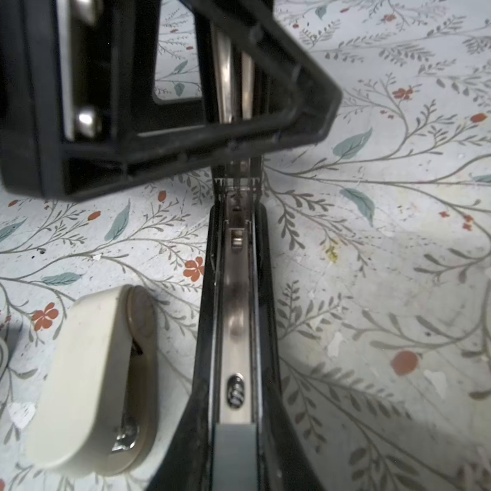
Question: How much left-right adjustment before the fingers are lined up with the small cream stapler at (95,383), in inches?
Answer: 1.8 left

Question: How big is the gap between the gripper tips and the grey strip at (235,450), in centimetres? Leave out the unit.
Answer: 2.1

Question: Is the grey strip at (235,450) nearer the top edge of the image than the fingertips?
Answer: no

